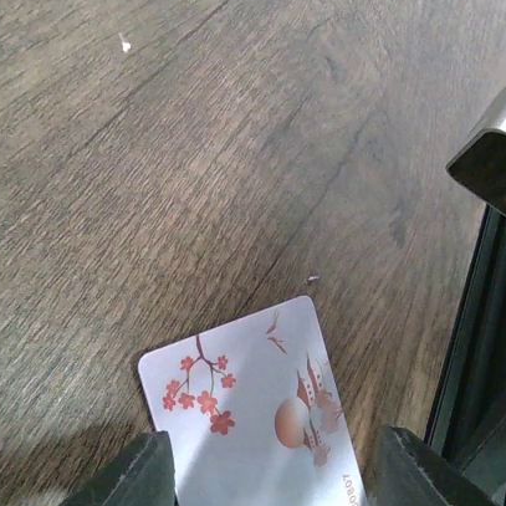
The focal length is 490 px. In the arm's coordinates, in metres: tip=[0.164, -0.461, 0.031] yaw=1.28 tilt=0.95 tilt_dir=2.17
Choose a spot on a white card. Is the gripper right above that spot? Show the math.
White card: at (244, 395)
Spot straight below the gripper: (215, 453)
Gap right in the image ~ 0.008 m
Gap up in the image ~ 0.013 m
Image right, in the arm's axes = (cos(yaw), sin(yaw)) = (cos(1.28), sin(1.28)) = (0.287, 0.958)
Image up, in the arm's axes = (-sin(yaw), cos(yaw)) = (-0.958, 0.287)
Move = gap right * image right + gap up * image up = 0.008 * (0.287, 0.958) + 0.013 * (-0.958, 0.287) = (-0.010, 0.011) m
New position = tip + move = (0.164, -0.461) + (-0.010, 0.011) = (0.154, -0.450) m
Length of the move = sqrt((-0.010)**2 + 0.011**2) = 0.015 m
Lined up (within 0.02 m)? 0.015 < 0.02, so yes
